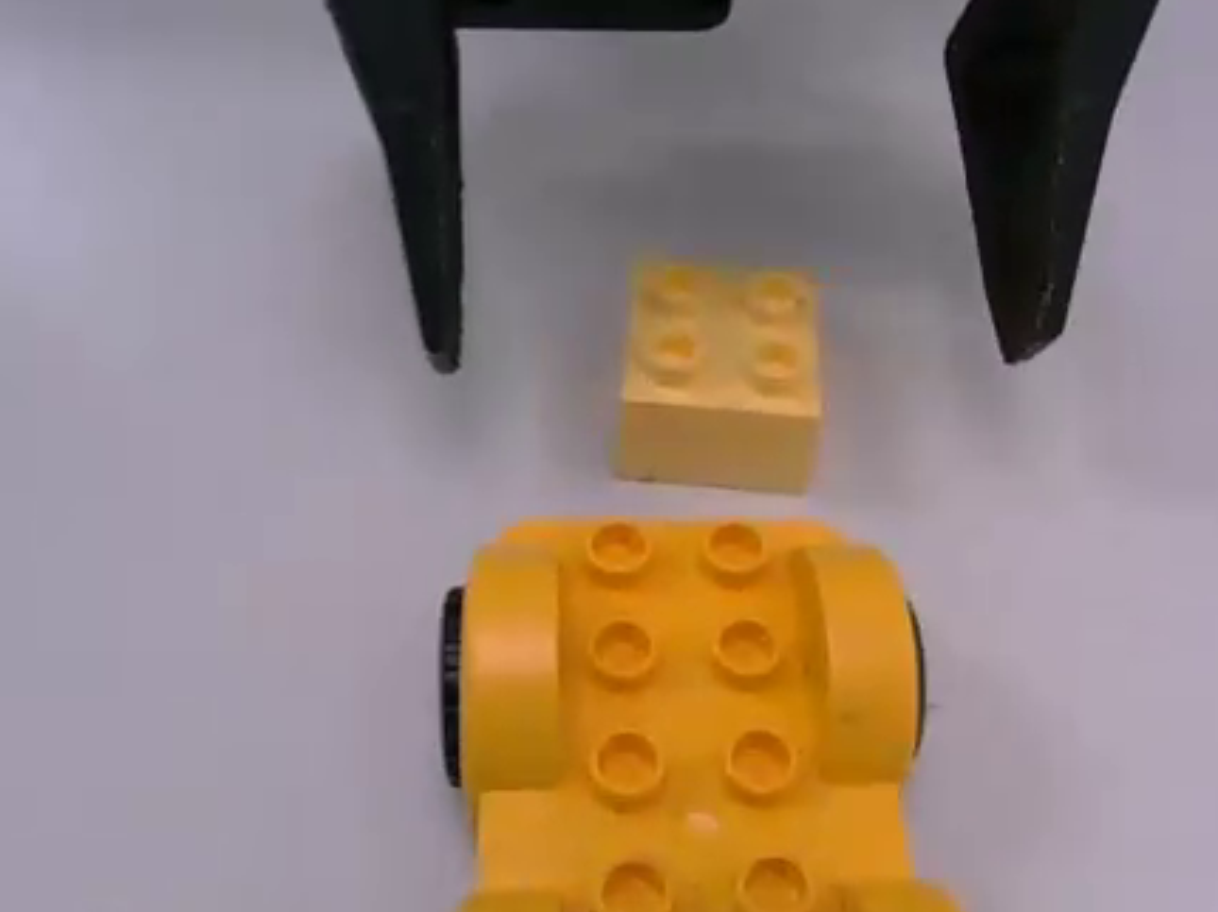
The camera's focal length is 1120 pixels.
Looking at this photo, what's the depth of the studded yellow plastic block near column 723, row 369?

About 18.1 centimetres.

would the studded yellow plastic block near column 723, row 369 be more than 6.9 centimetres across

No.

